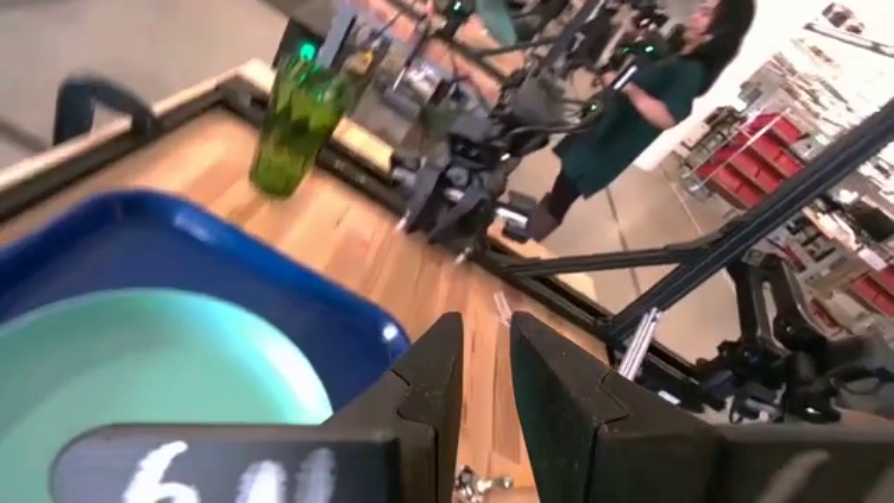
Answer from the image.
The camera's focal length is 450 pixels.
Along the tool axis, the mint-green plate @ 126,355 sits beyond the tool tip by 8 in.
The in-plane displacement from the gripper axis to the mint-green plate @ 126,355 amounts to 10 in left and 5 in down.
